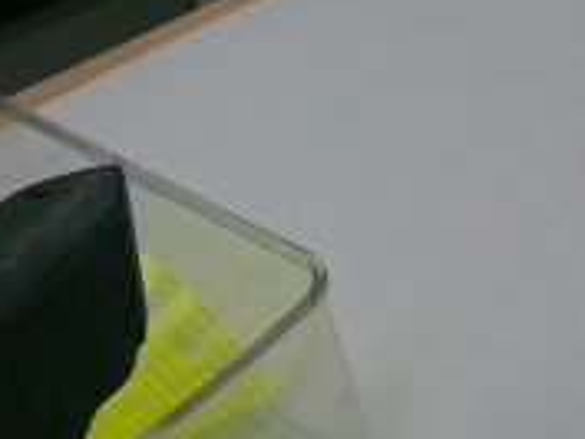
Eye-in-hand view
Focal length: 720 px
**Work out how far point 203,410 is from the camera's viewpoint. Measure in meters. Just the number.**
0.113

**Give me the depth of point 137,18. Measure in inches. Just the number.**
71.7

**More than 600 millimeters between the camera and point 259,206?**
no

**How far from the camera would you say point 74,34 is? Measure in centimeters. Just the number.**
175.3

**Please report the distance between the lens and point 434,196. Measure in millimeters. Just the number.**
275

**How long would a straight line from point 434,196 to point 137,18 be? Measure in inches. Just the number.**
65.8

